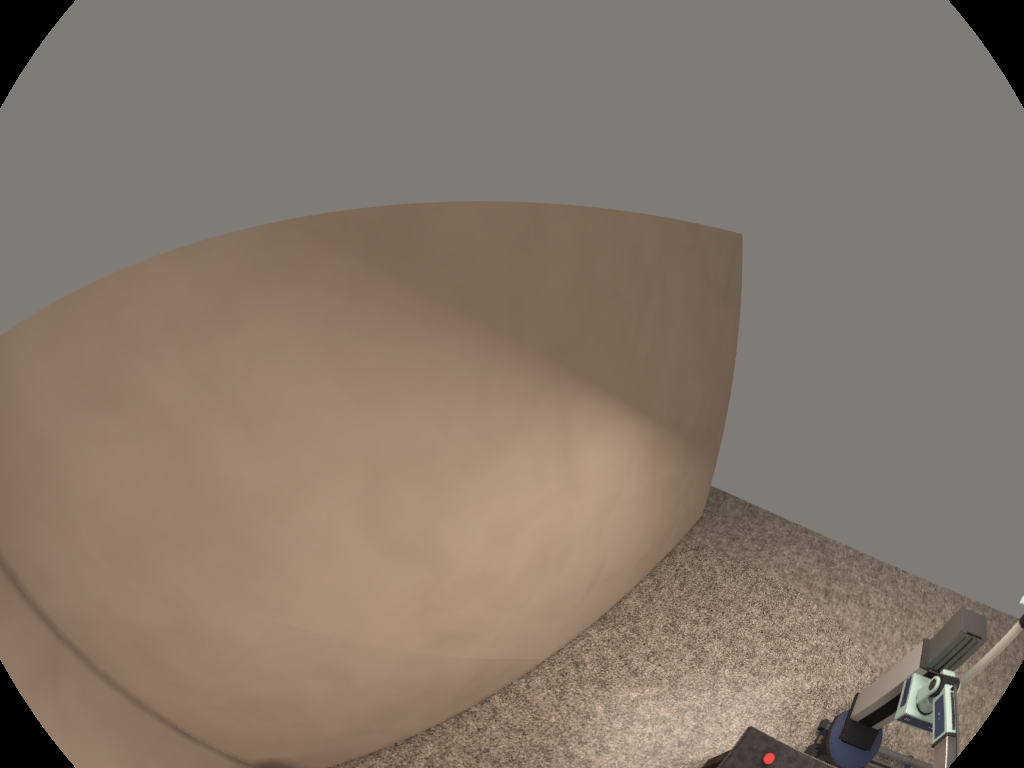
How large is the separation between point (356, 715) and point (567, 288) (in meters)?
2.043

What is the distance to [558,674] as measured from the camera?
168.3 centimetres

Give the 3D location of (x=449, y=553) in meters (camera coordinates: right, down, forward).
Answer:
(-0.208, 0.563, 1.060)

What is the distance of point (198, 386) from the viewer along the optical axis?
1.733 feet

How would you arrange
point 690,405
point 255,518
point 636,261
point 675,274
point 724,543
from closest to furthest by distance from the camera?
point 255,518 < point 636,261 < point 675,274 < point 690,405 < point 724,543

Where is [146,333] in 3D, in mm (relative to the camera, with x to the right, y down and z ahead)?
(-743, -103, 427)

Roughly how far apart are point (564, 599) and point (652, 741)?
112.9 centimetres

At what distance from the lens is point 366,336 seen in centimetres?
74.5

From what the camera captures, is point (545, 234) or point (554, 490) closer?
point (545, 234)

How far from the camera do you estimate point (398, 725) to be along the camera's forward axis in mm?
1166

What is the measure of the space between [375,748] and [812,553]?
3.639 m

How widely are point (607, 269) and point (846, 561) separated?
336.4 cm

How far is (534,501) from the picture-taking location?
1242mm

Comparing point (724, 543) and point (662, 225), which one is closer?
point (662, 225)

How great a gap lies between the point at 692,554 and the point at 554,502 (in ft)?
6.649

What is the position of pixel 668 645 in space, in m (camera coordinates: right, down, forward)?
(1.057, 1.766, 1.738)

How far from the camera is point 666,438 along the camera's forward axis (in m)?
1.794

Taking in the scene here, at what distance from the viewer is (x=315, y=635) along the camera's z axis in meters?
0.809

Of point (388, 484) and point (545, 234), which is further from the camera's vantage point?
point (545, 234)

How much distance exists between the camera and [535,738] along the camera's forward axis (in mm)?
1267

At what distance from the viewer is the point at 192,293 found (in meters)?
0.480

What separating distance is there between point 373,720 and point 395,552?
1.197 meters

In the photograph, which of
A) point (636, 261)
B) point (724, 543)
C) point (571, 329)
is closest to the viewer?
point (571, 329)
